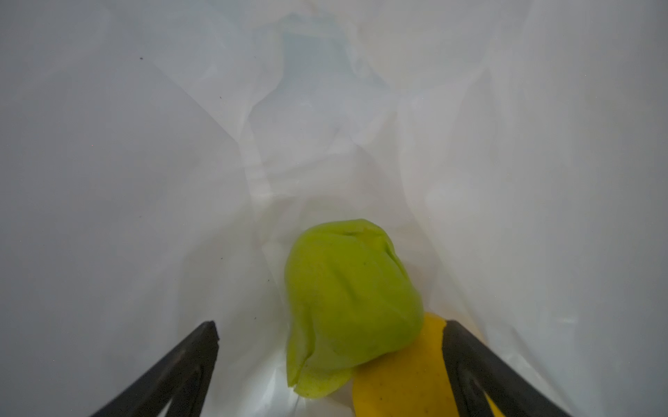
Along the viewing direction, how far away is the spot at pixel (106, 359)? 11.9 cm
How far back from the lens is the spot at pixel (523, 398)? 5.9 cm
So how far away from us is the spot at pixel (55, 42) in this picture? 13.9 cm
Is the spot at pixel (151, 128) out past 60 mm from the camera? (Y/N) Y
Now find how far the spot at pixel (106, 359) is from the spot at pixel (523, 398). 17.6 cm
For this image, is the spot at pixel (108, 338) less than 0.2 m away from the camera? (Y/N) Y
